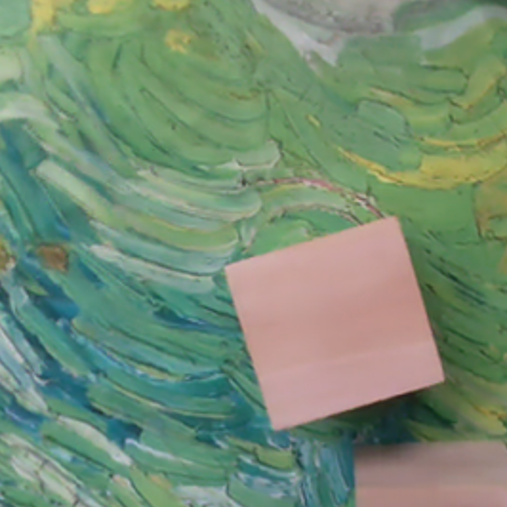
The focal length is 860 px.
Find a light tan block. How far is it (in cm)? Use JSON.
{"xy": [326, 298], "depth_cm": 28.4}
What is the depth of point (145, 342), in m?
0.34
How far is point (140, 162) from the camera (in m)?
0.34
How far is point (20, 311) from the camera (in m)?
0.34
